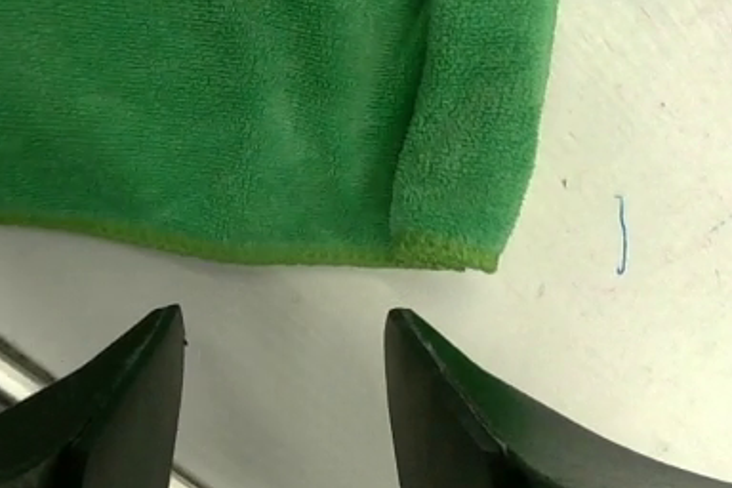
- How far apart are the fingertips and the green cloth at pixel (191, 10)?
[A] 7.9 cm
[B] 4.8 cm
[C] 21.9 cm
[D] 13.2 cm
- [A]
